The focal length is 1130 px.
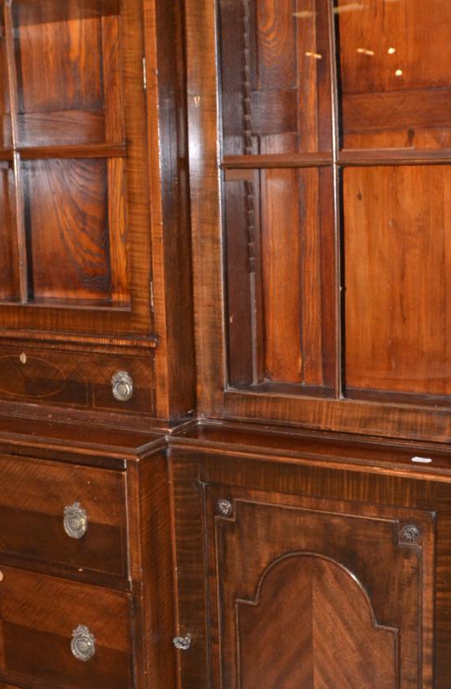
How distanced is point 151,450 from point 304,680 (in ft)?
1.68

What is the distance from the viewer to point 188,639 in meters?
2.20

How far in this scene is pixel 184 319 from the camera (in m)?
2.16

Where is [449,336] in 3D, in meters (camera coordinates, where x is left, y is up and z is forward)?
(-0.42, 0.02, 2.17)

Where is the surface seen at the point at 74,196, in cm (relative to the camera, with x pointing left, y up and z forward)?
(32, 32, 238)

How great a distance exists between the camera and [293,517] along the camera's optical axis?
2.09 m

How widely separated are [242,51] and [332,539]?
935 millimetres

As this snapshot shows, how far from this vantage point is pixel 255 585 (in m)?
2.15

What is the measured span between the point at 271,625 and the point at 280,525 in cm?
20

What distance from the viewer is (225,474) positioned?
2.14 meters

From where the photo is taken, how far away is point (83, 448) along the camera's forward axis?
2.10 meters

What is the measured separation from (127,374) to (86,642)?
0.52 meters

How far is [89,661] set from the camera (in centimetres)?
219

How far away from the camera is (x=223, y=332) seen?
84.9 inches

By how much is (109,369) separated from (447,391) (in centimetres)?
63

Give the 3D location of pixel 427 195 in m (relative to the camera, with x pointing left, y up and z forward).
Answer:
(-0.38, 0.28, 2.16)

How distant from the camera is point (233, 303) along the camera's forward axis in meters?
2.20

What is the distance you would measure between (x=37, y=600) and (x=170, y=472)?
38cm
